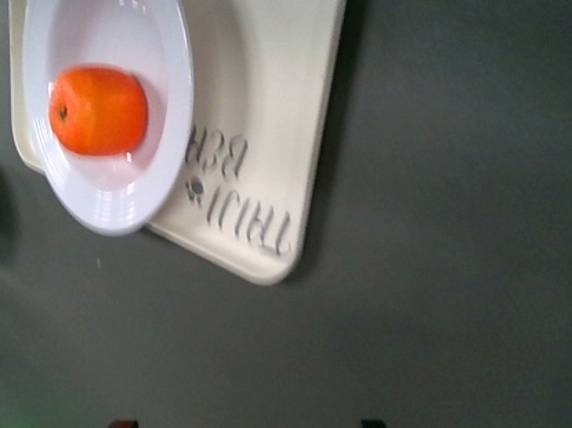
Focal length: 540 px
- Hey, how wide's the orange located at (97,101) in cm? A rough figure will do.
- Approximately 7 centimetres.
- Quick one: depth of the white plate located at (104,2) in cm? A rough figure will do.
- Roughly 42 centimetres from the viewpoint.
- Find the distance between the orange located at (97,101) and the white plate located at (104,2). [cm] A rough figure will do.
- About 11 centimetres, straight-line.
